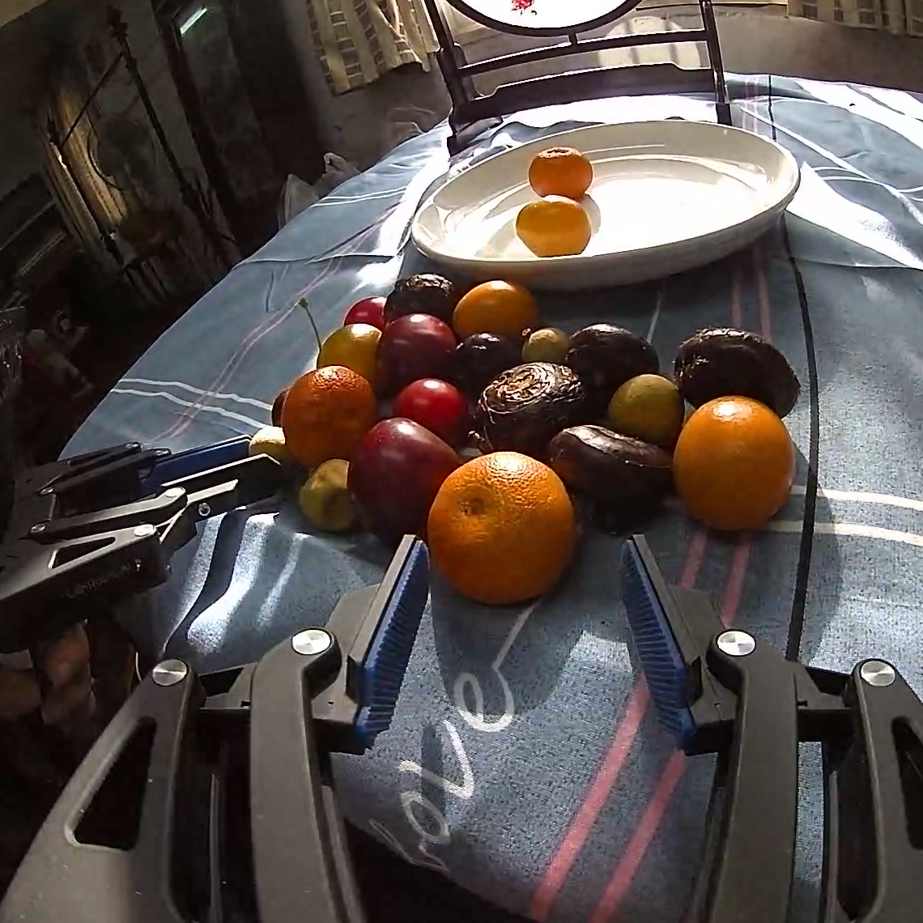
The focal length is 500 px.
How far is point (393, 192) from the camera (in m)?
0.503
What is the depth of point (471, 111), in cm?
59.6
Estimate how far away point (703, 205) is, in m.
0.290
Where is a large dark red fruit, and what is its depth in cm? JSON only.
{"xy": [399, 464], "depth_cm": 15.5}
